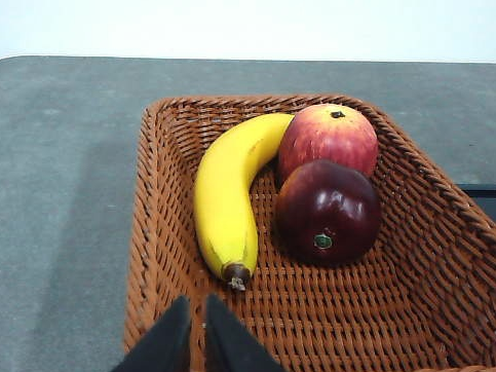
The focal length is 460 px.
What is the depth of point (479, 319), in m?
0.240
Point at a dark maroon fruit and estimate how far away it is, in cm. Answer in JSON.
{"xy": [325, 212], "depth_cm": 28.0}
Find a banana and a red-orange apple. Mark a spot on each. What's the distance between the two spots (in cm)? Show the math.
Banana: at (227, 195), depth ≈ 30.6 cm
Red-orange apple: at (329, 141), depth ≈ 32.6 cm
Offset in the image plane ≈ 8.2 cm
Depth offset = 32.6 − 30.6 = 2.0 cm
Total distance = √(offset in the image plane² + depth offset²) = √(8.2² + 2.0²) = 8.4 cm
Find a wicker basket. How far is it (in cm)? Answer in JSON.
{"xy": [436, 288], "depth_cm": 27.1}
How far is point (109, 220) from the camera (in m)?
0.360
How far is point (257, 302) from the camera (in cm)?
28.3
